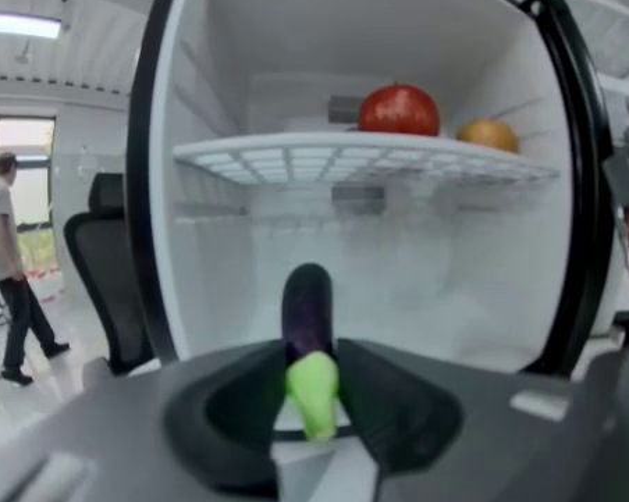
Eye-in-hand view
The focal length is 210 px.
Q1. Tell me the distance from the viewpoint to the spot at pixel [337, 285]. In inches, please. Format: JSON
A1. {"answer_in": 13.3}

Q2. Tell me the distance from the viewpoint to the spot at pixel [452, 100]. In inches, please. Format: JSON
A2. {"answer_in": 10.9}

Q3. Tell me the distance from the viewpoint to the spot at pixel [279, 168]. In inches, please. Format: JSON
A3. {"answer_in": 7.3}

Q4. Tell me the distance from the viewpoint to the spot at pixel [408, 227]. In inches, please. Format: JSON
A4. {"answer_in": 13.2}

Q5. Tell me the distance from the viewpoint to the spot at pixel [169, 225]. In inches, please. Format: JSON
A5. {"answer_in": 4.4}

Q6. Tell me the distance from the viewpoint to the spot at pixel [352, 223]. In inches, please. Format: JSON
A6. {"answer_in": 12.8}

